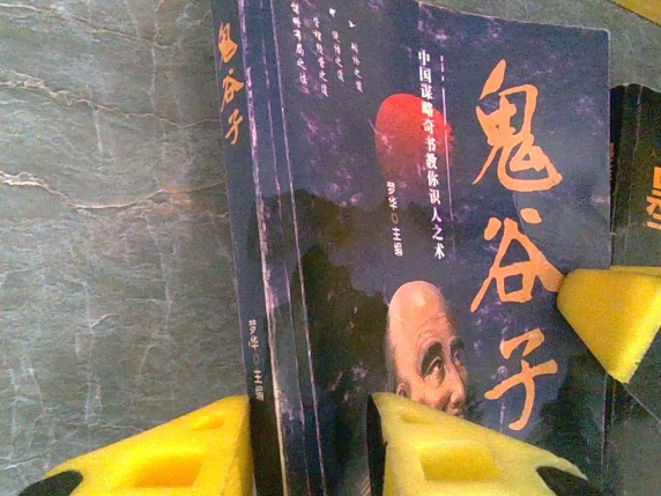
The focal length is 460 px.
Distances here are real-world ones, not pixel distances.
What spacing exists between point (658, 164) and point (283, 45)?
0.170 metres

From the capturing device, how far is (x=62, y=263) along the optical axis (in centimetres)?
12.3

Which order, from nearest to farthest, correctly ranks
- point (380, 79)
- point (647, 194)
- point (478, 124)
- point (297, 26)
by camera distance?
point (297, 26) < point (380, 79) < point (478, 124) < point (647, 194)

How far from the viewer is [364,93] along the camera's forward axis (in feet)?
0.416

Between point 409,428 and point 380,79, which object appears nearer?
point 409,428

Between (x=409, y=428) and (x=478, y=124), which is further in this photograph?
(x=478, y=124)

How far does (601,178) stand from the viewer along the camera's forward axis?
0.551 ft

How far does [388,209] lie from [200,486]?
8.8cm

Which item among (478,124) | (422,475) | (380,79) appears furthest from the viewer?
(478,124)

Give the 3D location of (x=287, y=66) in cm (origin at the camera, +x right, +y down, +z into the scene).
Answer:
(-1.0, -4.3, 10.8)

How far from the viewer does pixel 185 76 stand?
5.44 inches

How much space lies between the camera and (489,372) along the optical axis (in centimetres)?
14.8

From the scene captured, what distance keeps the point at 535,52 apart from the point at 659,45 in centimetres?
11.1

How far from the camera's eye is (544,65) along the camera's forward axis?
0.162 m

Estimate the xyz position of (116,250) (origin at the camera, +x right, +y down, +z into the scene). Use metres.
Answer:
(-0.062, 0.001, 0.128)

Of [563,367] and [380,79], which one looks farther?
[563,367]

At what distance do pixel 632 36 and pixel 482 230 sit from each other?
0.484 ft

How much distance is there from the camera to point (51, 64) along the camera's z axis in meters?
0.124

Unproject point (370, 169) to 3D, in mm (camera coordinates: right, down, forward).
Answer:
(11, -22, 125)

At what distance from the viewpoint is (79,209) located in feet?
0.411

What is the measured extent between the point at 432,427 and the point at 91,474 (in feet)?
0.171

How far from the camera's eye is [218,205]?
0.140 meters

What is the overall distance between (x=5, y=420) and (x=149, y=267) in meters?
0.054
